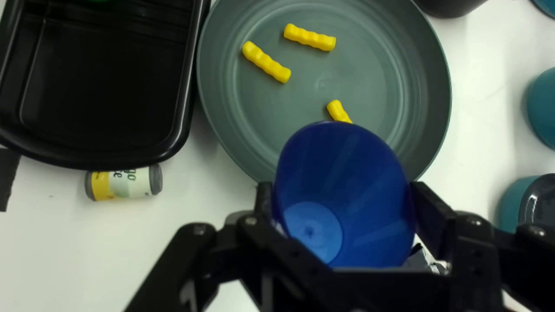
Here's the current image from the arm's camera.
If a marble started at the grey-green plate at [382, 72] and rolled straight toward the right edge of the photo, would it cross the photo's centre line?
no

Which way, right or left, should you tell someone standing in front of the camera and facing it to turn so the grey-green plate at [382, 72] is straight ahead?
left

